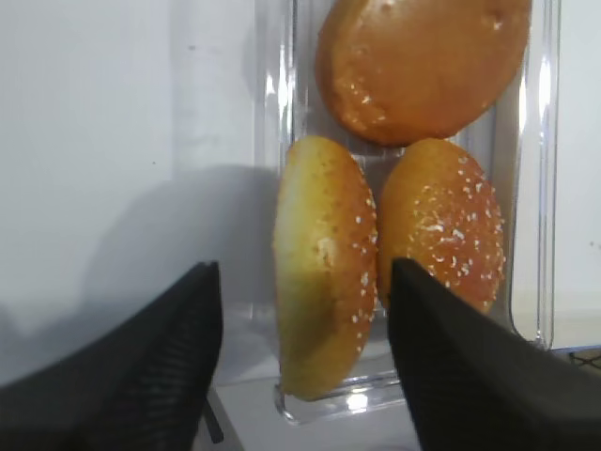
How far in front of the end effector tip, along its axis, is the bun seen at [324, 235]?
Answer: 1.8 centimetres
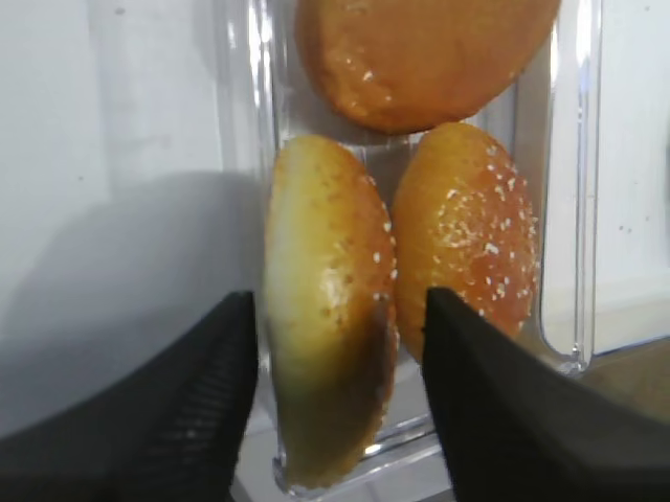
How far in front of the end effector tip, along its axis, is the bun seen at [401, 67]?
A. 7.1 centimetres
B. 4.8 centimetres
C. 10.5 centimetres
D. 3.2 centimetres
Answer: A. 7.1 centimetres
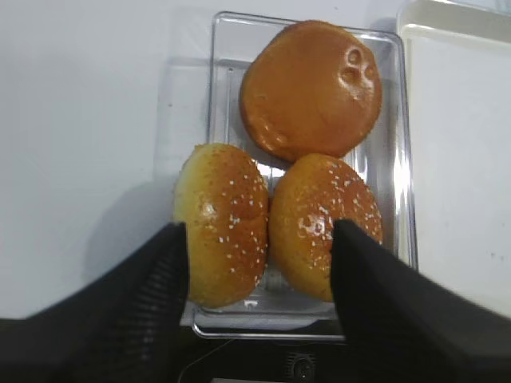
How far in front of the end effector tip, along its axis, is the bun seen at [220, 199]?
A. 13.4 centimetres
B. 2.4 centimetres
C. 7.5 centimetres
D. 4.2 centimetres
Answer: C. 7.5 centimetres
